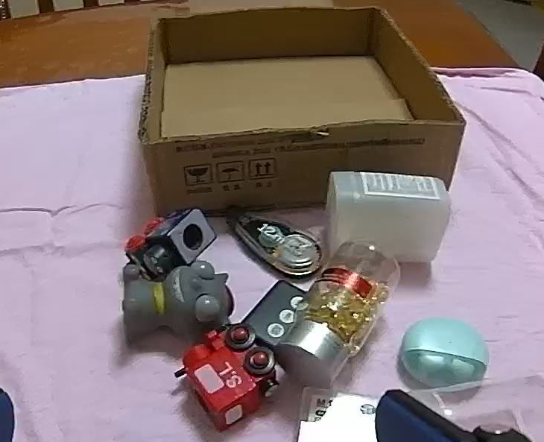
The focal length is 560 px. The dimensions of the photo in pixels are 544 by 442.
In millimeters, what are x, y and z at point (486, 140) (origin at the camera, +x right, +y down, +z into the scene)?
(223, -85, 543)

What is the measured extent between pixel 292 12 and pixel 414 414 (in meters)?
0.547

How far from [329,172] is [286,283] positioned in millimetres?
99

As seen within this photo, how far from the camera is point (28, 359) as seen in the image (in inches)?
13.52

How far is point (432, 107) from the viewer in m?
0.481

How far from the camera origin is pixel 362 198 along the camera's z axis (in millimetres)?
378

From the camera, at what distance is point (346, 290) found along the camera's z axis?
0.330 meters

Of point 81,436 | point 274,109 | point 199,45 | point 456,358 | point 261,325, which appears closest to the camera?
point 81,436

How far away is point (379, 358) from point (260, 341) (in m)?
0.081

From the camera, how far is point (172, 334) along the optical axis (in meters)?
0.366

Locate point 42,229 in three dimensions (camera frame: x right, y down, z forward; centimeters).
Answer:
(-18.9, 0.5, 43.4)

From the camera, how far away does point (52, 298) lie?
0.383 meters

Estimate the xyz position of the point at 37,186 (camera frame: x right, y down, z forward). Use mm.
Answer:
(-211, -34, 475)

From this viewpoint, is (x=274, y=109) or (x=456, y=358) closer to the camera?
(x=456, y=358)

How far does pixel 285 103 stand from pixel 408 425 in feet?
1.512

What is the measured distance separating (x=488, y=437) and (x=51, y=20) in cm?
83.5

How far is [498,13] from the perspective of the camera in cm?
287.3

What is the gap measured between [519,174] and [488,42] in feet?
1.083

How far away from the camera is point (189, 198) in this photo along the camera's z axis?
43.4cm

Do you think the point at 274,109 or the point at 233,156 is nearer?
the point at 233,156

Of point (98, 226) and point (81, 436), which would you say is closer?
point (81, 436)

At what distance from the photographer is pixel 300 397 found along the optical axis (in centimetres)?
33.6

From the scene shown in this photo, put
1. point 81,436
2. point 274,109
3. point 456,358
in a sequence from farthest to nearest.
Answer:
point 274,109 → point 456,358 → point 81,436
